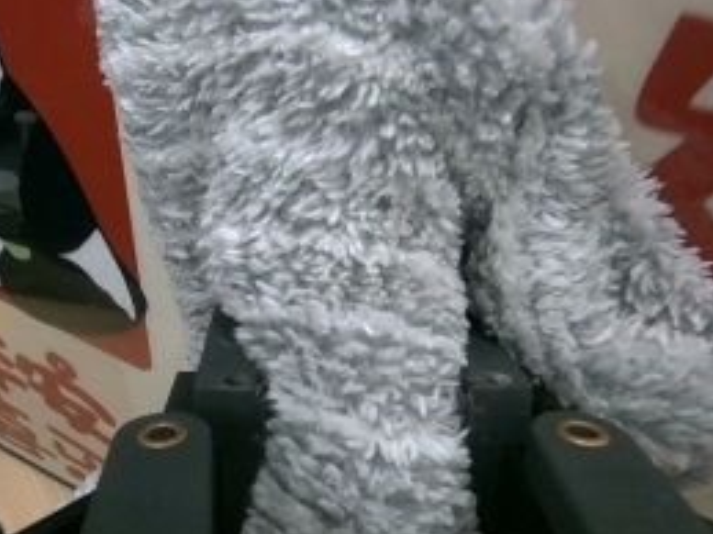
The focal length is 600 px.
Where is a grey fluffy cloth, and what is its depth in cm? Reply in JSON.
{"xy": [392, 183], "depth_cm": 7.7}
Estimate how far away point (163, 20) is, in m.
0.080
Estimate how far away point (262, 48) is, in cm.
7.6
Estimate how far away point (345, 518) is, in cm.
7.4
